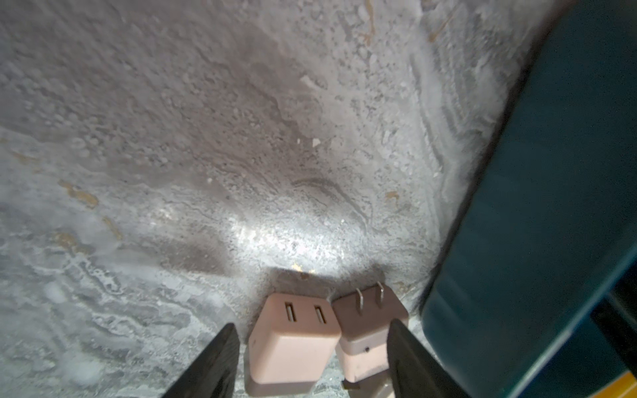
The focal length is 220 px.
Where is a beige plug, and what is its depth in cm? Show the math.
Pixel: (295, 336)
Edge pixels: (248, 342), (332, 352)
Span in pixels = sqrt((332 - 248)^2 + (352 - 342)^2) = 85 px
True span ≈ 4.4 cm
Distance from the camera = focal length * true span / span in pixels = 220 * 4.4 / 85 = 11.4 cm
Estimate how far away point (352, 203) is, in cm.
11.3
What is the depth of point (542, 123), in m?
0.097
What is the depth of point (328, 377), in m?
0.176
